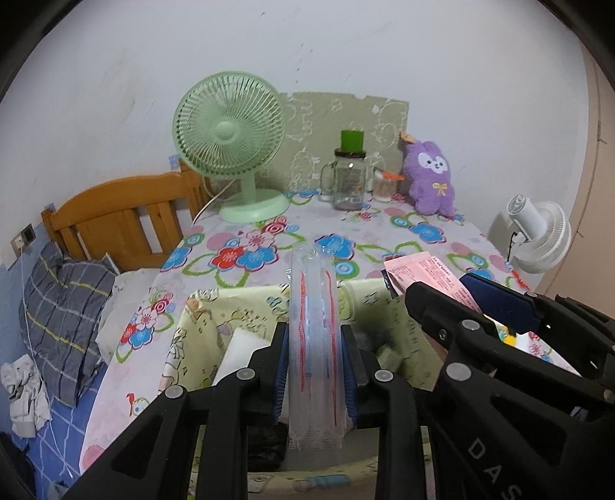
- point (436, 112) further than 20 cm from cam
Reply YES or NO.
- YES
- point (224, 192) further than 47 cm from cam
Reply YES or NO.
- YES
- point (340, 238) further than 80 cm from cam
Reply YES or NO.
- NO
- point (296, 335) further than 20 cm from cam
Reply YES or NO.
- NO
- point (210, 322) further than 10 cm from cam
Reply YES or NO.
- YES
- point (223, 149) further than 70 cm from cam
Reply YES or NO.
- NO
